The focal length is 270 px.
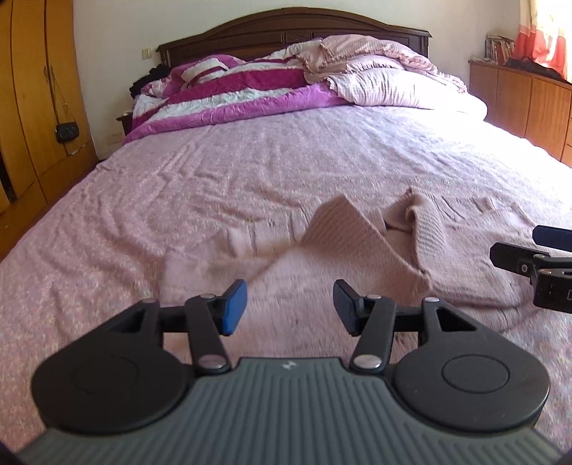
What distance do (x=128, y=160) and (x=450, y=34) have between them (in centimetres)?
253.5

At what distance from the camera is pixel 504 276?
0.202 metres

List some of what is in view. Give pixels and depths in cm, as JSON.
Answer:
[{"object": "pink knit garment", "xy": [358, 250], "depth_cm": 22.8}]

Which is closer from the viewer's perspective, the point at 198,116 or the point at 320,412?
the point at 320,412

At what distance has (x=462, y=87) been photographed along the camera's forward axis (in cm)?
106.9

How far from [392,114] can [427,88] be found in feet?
1.251

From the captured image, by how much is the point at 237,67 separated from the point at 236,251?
5.200ft

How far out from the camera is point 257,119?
3.344 feet

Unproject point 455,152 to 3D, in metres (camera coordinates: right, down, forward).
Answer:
(0.422, -0.171, 0.568)

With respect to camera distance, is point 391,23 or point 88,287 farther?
point 391,23

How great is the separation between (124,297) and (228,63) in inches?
67.52

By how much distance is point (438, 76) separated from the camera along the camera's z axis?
108.9cm

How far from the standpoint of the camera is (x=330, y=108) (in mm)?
1060

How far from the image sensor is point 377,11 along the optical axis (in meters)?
1.530

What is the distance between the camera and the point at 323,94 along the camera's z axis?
1.037 metres

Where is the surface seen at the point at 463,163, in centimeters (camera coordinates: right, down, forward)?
(39.7, -13.0, 50.6)

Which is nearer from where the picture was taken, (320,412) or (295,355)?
(320,412)

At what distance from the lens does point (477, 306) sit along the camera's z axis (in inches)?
7.54
